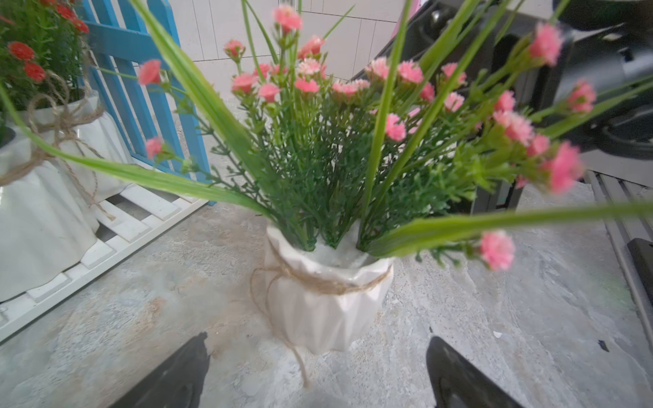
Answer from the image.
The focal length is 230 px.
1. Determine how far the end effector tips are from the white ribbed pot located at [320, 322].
~3.3 cm
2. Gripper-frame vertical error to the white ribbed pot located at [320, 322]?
down by 2.2 cm
